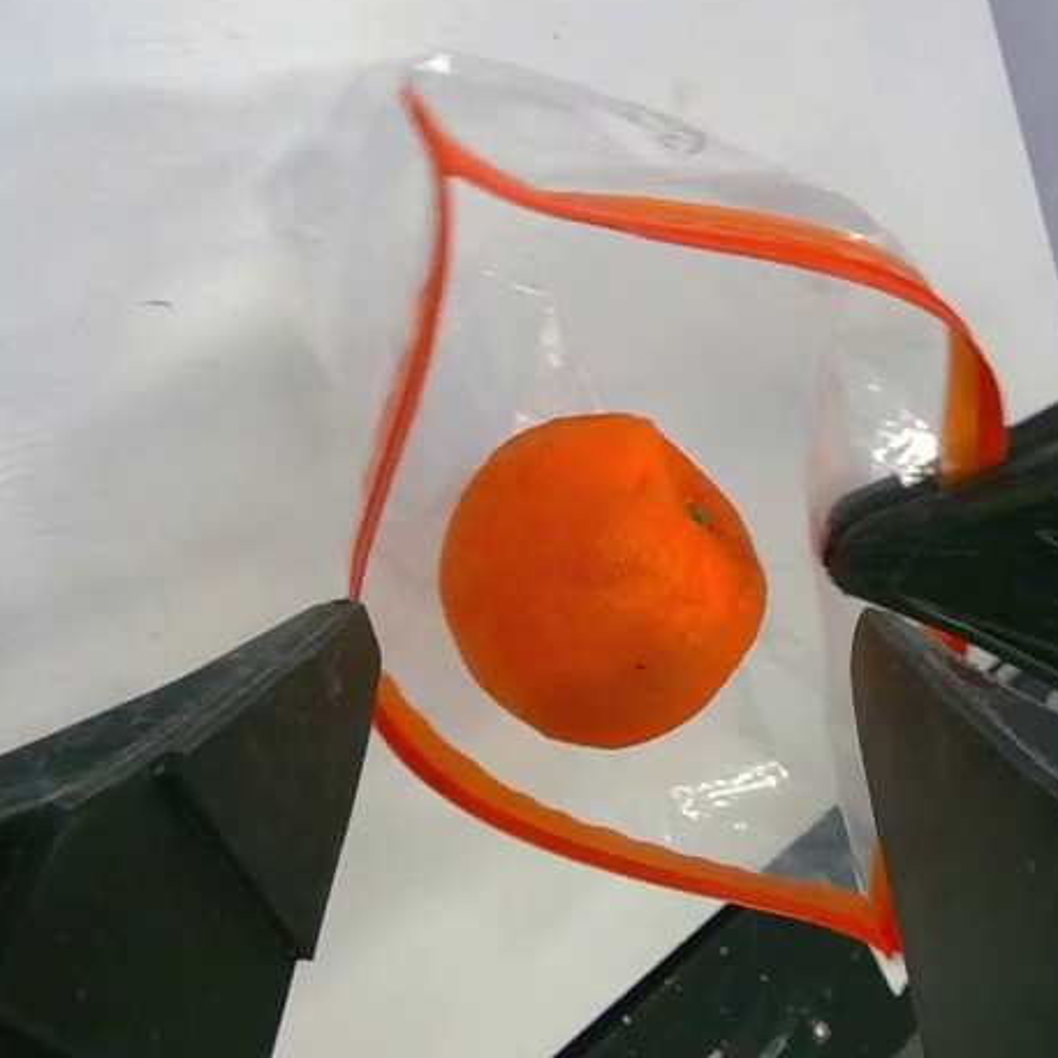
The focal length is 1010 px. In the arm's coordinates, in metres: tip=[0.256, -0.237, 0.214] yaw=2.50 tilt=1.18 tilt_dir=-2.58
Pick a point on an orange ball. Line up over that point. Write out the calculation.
Orange ball: pixel (623, 589)
Where the gripper would land: (484, 631)
Gap right in the image ≈ 0.017 m
Gap up in the image ≈ 0.008 m
Image right, in the arm's axes = (cos(yaw), sin(yaw)) = (cos(2.50), sin(2.50)) = (-0.801, 0.598)
Image up, in the arm's axes = (-sin(yaw), cos(yaw)) = (-0.598, -0.801)
Move = gap right · image right + gap up · image up = 0.017 · (-0.801, 0.598) + 0.008 · (-0.598, -0.801) = (-0.018, 0.004) m
Target = tip + move = (0.256, -0.237) + (-0.018, 0.004) = (0.238, -0.233) m
Length of the move = √((-0.018)² + 0.004²) = 0.018 m
Already lined up (within 0.02 m)? 0.018 < 0.02, so yes
